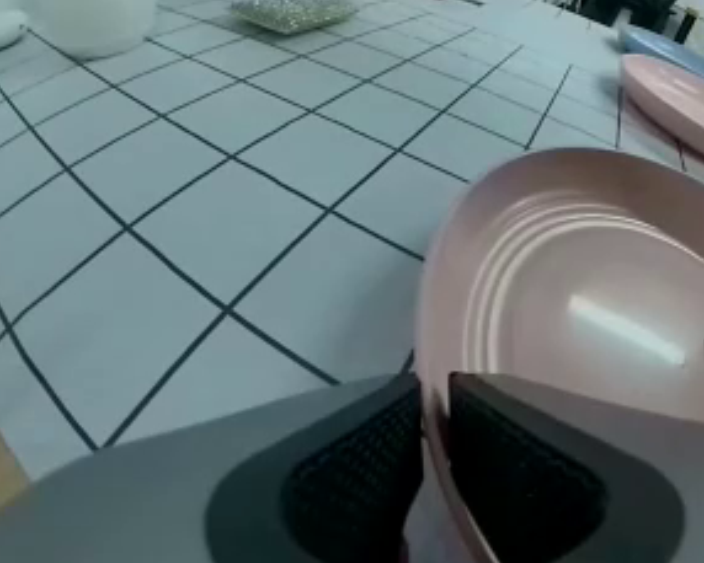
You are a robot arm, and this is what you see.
Is the camera more than 20 centimeters away from the surface at (340, 458)? Return a boolean.

False

Please report how much more distance separates the camera from the surface at (545, 65) than from the surface at (402, 379). Use centimetres.

22 centimeters

In three-dimensional space, how far apart are the surface at (338, 237) and the surface at (340, 458)? Use centimetres.

10 centimeters

